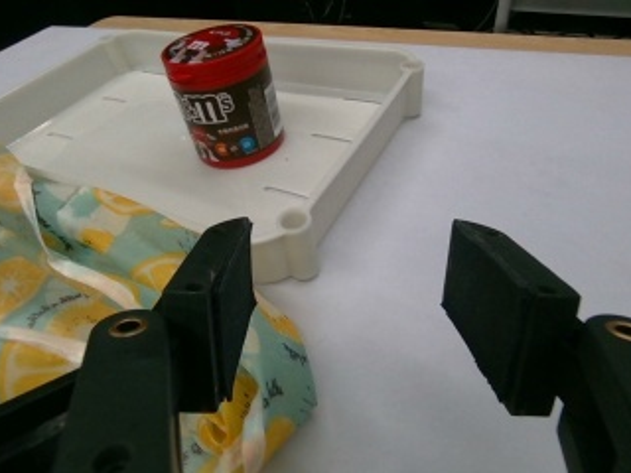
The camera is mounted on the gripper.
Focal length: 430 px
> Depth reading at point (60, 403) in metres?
0.068
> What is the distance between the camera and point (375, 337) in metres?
0.194
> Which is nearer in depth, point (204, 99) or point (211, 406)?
point (211, 406)
